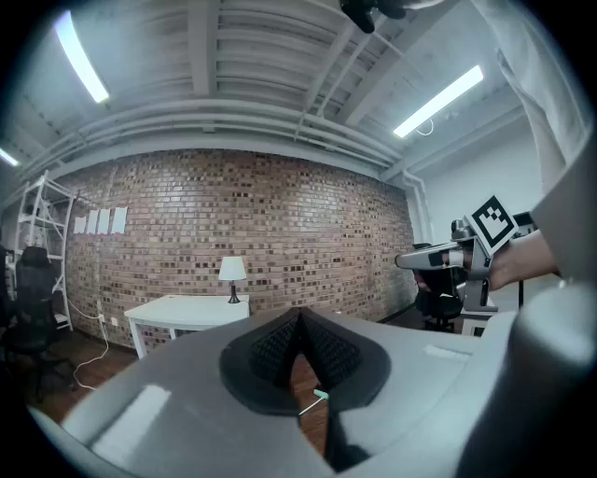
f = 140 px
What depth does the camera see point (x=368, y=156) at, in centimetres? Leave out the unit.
203.6

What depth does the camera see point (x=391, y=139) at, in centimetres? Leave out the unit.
187.5

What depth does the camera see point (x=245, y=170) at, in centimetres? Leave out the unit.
147.2

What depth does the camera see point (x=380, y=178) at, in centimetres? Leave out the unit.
227.5

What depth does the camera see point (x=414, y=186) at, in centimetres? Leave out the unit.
211.5

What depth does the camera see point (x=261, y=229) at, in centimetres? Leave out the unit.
143.1

